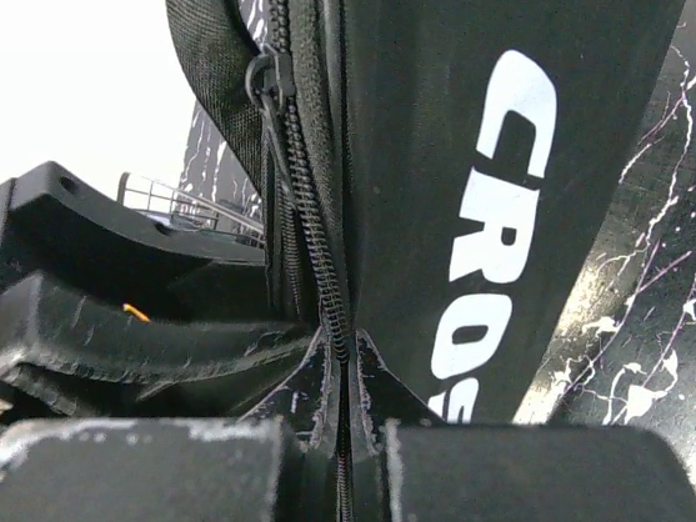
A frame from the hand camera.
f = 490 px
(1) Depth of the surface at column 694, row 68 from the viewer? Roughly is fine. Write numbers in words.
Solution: twenty-eight centimetres
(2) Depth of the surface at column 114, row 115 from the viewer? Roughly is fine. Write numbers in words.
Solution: seventy-one centimetres
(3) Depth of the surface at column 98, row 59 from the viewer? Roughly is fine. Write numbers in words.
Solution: sixty-eight centimetres
